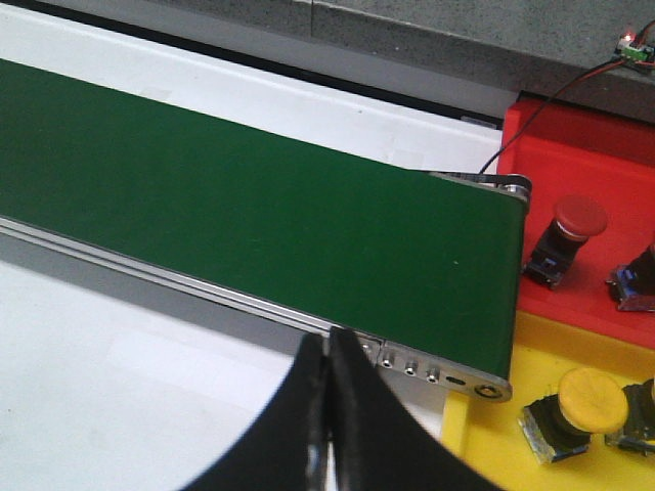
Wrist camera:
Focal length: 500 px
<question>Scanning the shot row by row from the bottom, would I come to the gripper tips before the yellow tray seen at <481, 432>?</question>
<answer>No</answer>
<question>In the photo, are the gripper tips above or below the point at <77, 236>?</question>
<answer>Below</answer>
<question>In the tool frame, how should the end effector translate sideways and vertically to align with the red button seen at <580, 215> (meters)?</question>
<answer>right by 0.181, down by 0.046</answer>
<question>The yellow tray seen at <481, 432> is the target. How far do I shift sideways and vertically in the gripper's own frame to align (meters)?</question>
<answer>right by 0.103, down by 0.177</answer>
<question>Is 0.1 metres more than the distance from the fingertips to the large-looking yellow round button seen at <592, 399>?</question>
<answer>No</answer>
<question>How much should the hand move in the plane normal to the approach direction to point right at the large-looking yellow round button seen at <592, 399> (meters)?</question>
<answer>right by 0.146, down by 0.116</answer>
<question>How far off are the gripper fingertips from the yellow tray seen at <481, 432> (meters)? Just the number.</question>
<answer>0.273</answer>
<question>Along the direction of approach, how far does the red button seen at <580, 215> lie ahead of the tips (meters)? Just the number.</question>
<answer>0.252</answer>
